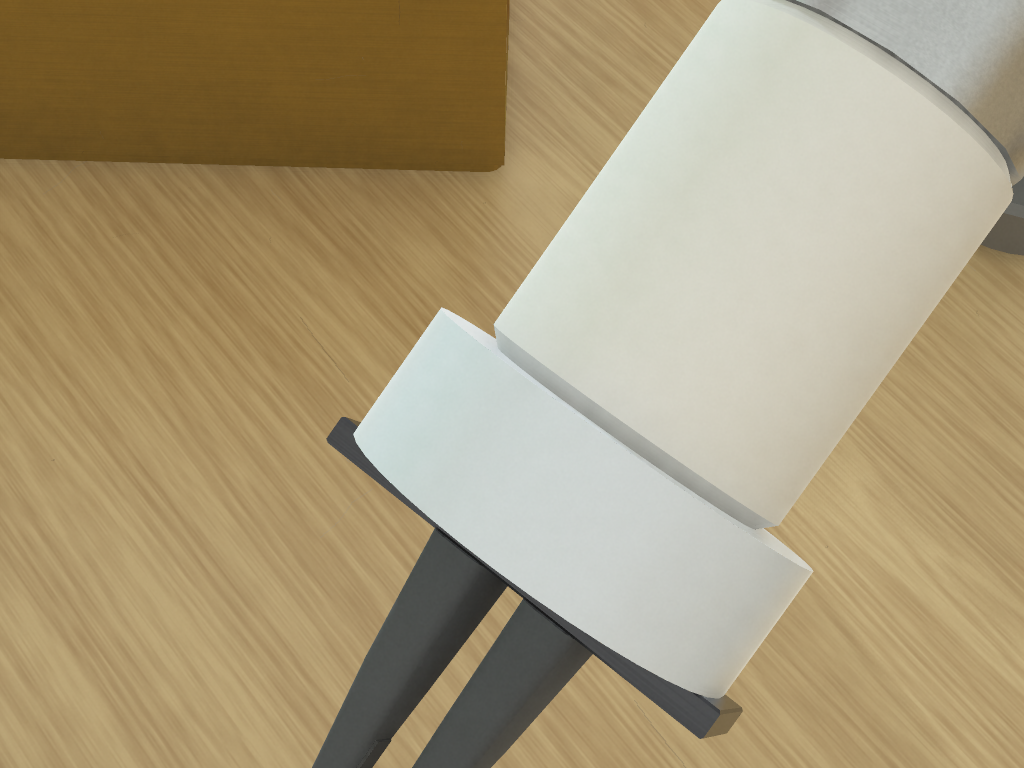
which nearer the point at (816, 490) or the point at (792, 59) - The point at (792, 59).
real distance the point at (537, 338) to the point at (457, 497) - 3 cm.
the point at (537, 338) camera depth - 27 cm.
